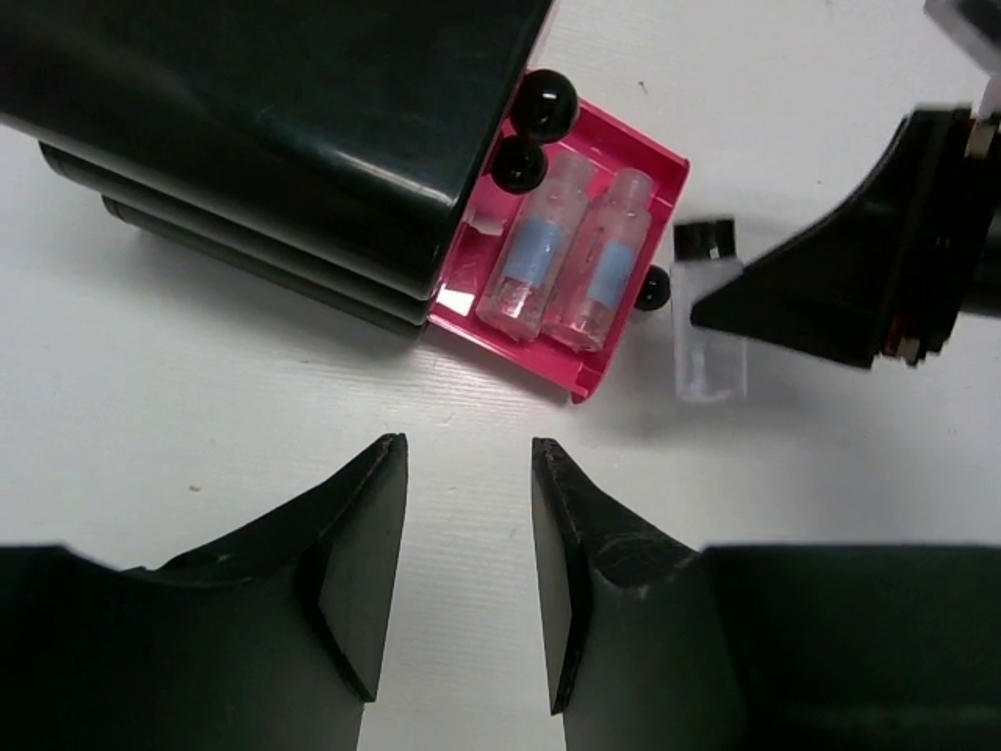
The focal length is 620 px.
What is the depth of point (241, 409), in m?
0.381
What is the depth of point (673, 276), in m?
0.305
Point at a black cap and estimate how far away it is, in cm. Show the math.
Location: (699, 241)
Opposite edges: (675, 242), (734, 237)
Apparent size = sqrt((734 - 675)^2 + (242 - 237)^2) = 59 px
Physical size ≈ 2.7 cm
Distance from the camera = focal length * physical size / apparent size = 620 * 2.7 / 59 = 28.4 cm
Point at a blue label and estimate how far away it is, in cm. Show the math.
Location: (537, 243)
Opposite edges: (521, 280), (545, 221)
Apparent size = sqrt((545 - 521)^2 + (280 - 221)^2) = 64 px
Physical size ≈ 3.9 cm
Distance from the camera = focal length * physical size / apparent size = 620 * 3.9 / 64 = 37.8 cm
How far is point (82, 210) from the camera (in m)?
0.377
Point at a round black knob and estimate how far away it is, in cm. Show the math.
Location: (548, 102)
Opposite edges: (530, 138), (562, 75)
Apparent size = sqrt((562 - 530)^2 + (138 - 75)^2) = 71 px
Physical size ≈ 2.9 cm
Distance from the camera = focal length * physical size / apparent size = 620 * 2.9 / 71 = 25.3 cm
